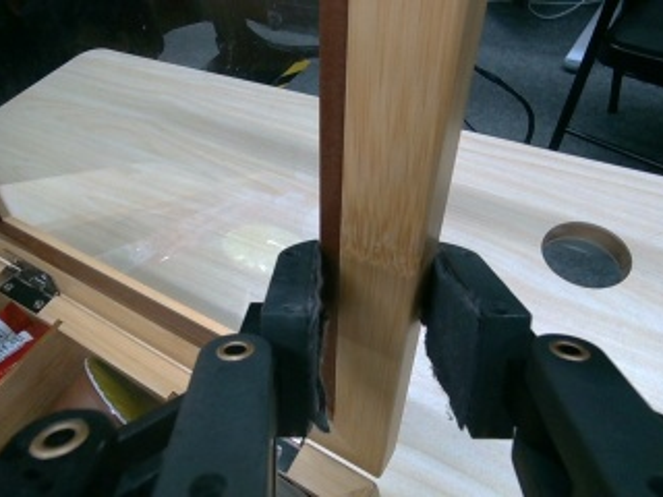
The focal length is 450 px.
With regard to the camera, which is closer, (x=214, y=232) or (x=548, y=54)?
(x=214, y=232)

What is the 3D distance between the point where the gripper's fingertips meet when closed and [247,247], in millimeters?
205

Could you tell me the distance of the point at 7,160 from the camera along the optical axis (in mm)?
402

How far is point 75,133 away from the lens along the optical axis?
1.360 feet

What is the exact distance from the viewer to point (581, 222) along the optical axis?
284 mm

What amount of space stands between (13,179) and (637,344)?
0.47 meters

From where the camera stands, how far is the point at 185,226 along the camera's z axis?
1.064 feet

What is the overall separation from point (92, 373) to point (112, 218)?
0.584 ft

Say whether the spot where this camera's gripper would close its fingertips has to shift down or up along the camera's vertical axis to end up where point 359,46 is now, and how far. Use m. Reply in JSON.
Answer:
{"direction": "up", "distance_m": 0.035}

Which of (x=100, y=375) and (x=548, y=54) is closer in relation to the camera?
(x=100, y=375)

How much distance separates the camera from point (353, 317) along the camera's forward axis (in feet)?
0.31

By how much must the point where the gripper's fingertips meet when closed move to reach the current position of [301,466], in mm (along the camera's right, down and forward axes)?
(-20, 66, 36)

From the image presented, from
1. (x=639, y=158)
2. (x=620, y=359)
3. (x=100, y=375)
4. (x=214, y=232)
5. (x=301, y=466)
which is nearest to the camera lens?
(x=301, y=466)

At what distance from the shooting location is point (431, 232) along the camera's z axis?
80mm

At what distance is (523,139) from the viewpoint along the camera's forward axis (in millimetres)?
1235

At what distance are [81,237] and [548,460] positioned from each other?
343 mm

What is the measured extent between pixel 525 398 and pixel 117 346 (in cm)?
16.3

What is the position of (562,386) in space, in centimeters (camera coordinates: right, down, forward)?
(3.1, 1.9, 6.0)

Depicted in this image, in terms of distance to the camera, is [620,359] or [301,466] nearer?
[301,466]

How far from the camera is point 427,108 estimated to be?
0.209 feet

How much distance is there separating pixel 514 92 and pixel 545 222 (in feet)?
4.03

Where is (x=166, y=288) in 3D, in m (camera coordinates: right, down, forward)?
(-0.107, 0.026, 0.292)

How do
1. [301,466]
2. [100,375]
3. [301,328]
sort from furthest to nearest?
[100,375]
[301,466]
[301,328]

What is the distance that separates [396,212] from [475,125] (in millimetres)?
1334

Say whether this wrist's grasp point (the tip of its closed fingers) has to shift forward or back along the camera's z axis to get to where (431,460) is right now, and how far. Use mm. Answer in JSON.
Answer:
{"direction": "forward", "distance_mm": 99}

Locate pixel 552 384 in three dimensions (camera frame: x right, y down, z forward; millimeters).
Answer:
(30, 19, 61)

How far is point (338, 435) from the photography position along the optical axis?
0.465ft
